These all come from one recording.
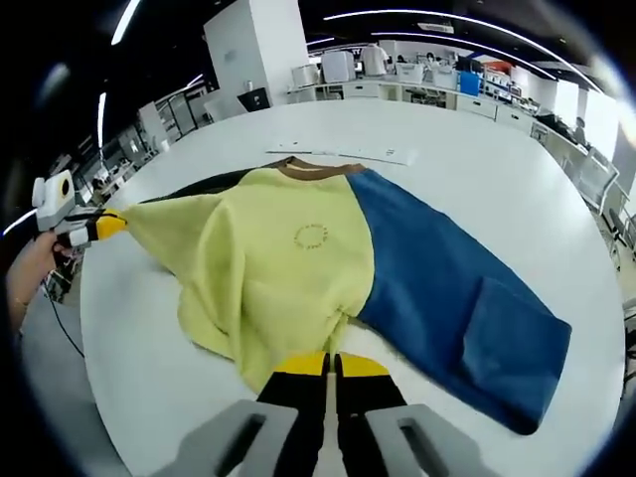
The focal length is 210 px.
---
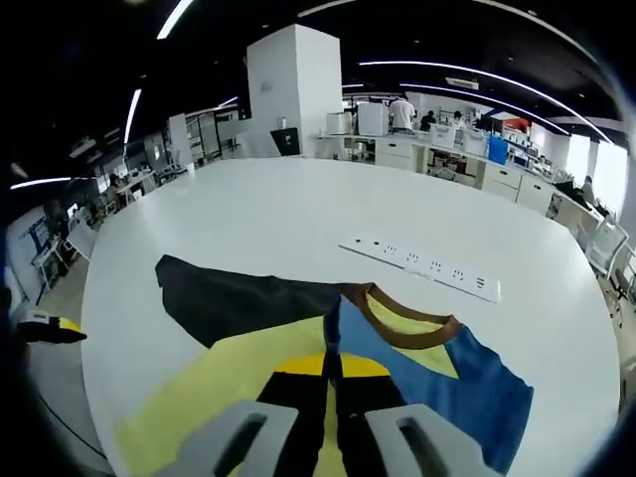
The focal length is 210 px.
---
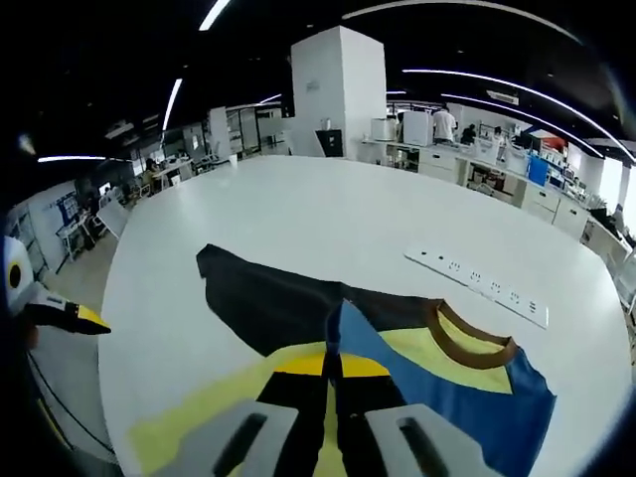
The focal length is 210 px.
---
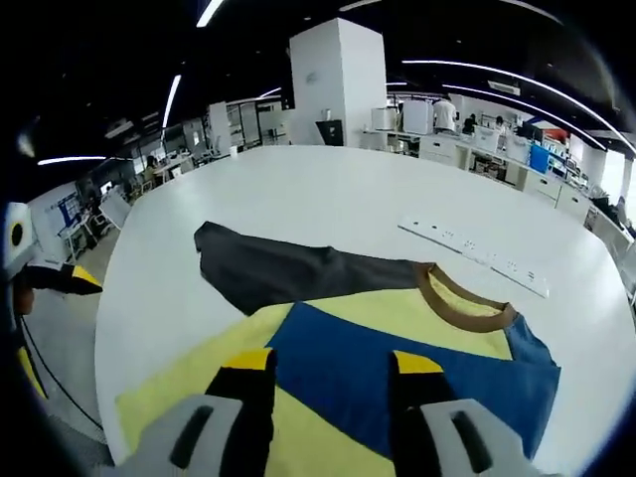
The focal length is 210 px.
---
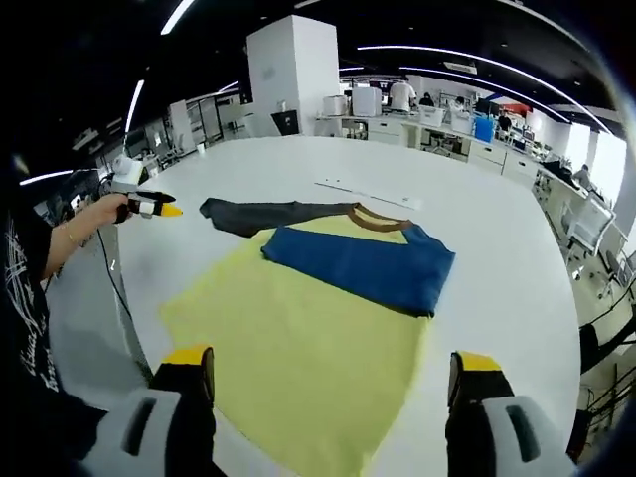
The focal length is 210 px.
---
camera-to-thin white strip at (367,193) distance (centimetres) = 50.5
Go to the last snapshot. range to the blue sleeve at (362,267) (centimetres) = 31.2
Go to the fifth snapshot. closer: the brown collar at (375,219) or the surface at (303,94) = brown collar at (375,219)
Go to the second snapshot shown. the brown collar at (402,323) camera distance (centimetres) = 23.2
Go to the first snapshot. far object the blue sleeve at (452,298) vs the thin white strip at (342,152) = thin white strip
